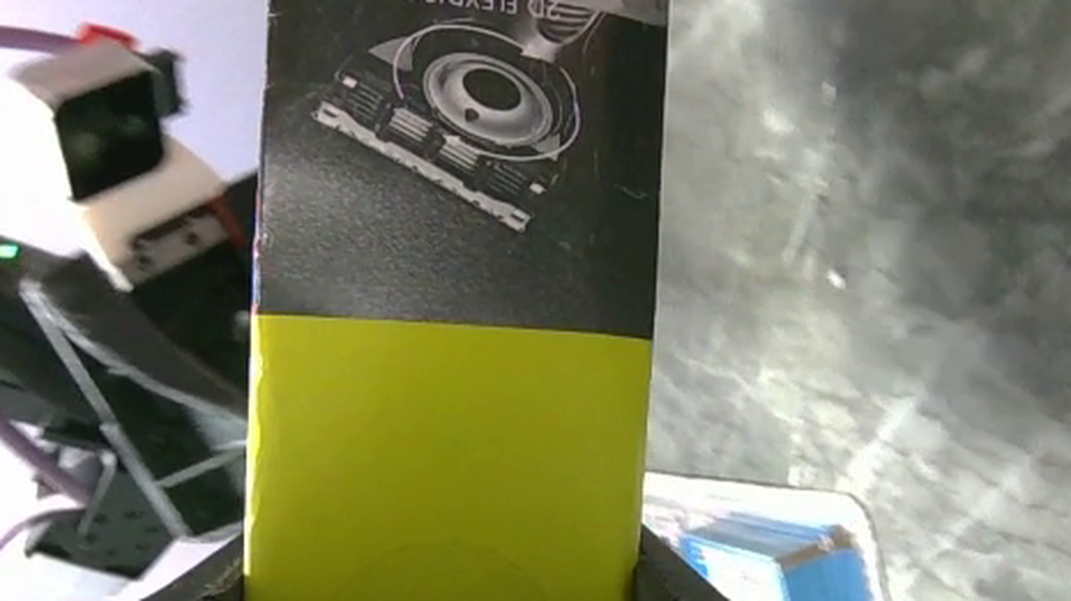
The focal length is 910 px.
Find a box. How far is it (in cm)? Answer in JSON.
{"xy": [471, 33], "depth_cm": 11.7}
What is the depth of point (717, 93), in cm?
25.3
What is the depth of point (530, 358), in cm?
11.9
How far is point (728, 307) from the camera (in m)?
0.280
